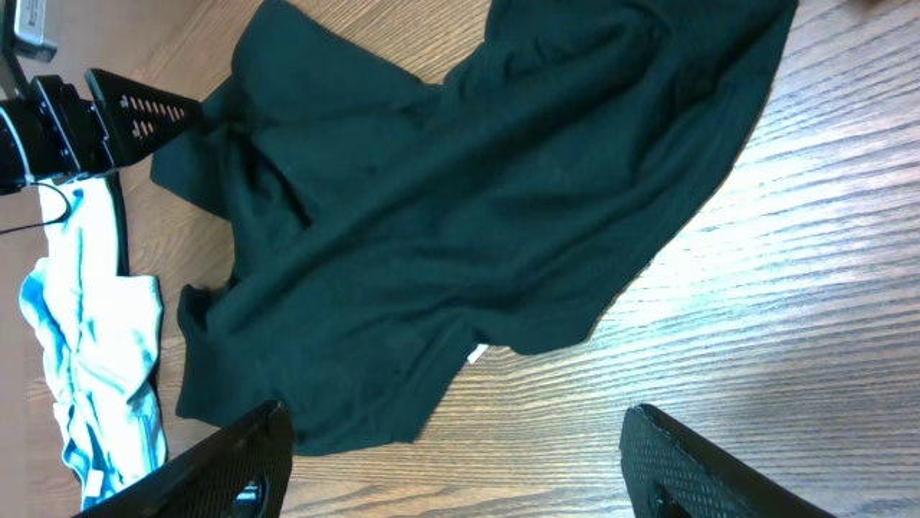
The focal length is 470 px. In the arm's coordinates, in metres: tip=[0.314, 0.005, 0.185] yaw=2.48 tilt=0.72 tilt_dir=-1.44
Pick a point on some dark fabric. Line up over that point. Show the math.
Dark fabric: pixel (452, 210)
Where the gripper would land: (642, 335)
Error right in the picture: about -0.123 m
Error up in the picture: about 0.078 m
Picture right, in the arm's axes = (cos(yaw), sin(yaw)) = (cos(2.48), sin(2.48)) = (-0.789, 0.614)
Picture up, in the arm's axes = (-sin(yaw), cos(yaw)) = (-0.614, -0.789)
Move = error right * picture right + error up * picture up = -0.123 * (-0.789, 0.614) + 0.078 * (-0.614, -0.789) = (0.049, -0.137) m
New position = tip + move = (0.314, 0.005) + (0.049, -0.137) = (0.363, -0.132) m
Length of the move = sqrt(0.049^2 + (-0.137)^2) = 0.145 m
Lined up before moving (within 0.02 m)? 0.145 >= 0.02, so no
